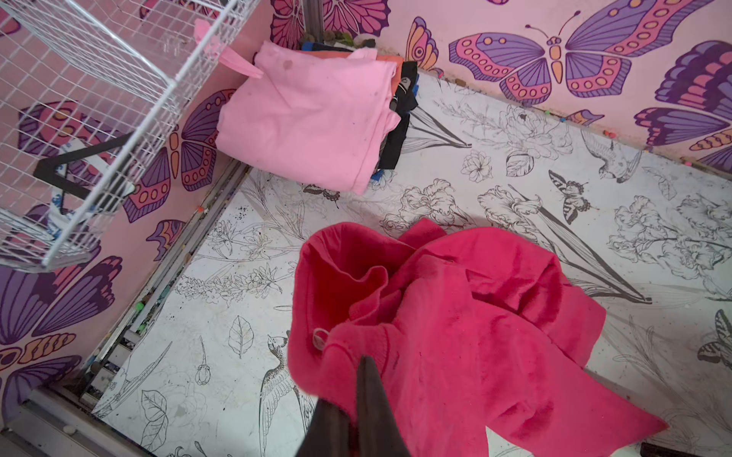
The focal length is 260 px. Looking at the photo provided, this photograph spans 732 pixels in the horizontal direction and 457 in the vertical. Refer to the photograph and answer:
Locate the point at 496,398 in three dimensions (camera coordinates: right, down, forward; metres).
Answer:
(0.153, 0.175, 0.274)

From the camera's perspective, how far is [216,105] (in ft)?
1.359

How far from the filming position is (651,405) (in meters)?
0.333

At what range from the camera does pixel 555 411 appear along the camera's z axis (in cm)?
27.9

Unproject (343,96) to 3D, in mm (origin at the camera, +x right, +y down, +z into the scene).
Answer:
(-16, -180, 385)

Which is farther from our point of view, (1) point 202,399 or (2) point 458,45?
(2) point 458,45

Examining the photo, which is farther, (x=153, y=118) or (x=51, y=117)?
(x=51, y=117)

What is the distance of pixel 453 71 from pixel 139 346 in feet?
2.276

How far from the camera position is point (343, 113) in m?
0.380

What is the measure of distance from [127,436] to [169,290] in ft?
0.530

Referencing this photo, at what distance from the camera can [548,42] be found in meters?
0.432

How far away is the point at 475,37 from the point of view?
47.3 centimetres

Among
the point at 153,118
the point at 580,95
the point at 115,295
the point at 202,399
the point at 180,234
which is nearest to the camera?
the point at 153,118

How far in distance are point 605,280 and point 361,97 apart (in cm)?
45.2

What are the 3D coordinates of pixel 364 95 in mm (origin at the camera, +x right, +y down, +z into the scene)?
(15, -176, 377)

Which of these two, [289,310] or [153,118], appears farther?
[289,310]

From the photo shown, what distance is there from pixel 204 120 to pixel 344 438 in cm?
45.6

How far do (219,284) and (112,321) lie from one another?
0.546 feet

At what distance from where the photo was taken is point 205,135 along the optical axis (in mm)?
415

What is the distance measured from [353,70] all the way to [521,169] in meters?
0.333

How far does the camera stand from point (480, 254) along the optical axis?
324mm

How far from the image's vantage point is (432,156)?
18.13 inches

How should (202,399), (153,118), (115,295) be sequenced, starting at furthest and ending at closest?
(115,295)
(202,399)
(153,118)
